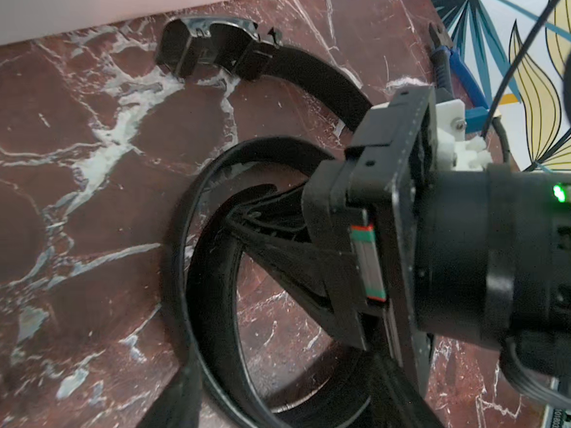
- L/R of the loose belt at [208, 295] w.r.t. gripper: Left.
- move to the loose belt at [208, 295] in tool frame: Left 0.042 m, then down 0.042 m, then forward 0.068 m.
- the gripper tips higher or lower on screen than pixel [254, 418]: Higher.
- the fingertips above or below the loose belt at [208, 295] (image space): Below.
